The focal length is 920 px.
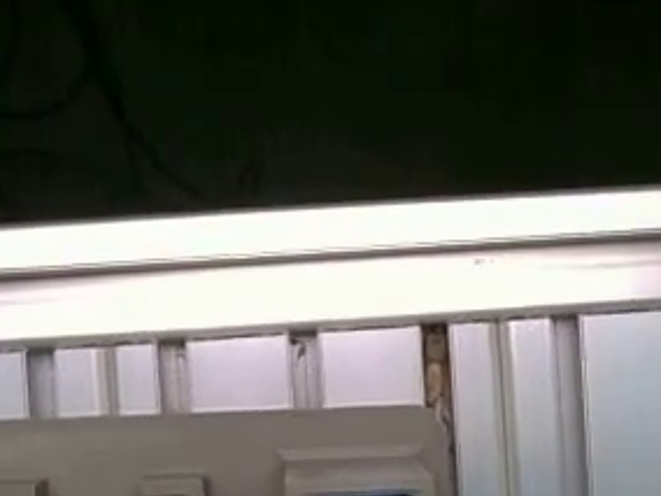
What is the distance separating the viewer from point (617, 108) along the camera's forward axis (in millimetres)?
1136

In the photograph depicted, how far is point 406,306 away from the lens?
28.2cm

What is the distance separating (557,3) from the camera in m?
1.143

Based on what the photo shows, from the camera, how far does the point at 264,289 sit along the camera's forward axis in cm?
28.2

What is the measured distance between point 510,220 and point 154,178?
0.884 m

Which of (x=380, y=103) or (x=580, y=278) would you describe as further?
(x=380, y=103)

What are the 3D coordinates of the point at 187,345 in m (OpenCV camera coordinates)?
(-0.044, 0.030, 0.280)

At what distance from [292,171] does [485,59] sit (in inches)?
10.66

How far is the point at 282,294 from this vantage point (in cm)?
28.2

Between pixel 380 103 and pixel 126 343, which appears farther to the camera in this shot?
pixel 380 103

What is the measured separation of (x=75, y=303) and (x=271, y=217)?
0.214 feet

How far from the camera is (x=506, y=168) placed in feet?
3.697

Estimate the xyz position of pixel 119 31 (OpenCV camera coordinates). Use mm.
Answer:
(-255, -260, 1137)

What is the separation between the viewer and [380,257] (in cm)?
28.3

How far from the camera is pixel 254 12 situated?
1.138 m

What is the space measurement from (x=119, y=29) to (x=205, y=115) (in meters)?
0.148

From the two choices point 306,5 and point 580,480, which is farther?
point 306,5

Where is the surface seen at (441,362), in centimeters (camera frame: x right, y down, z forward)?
(3.4, 3.5, 28.3)

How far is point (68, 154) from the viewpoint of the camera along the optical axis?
1.126 meters

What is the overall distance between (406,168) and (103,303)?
86.7 cm

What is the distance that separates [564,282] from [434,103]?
0.869 m
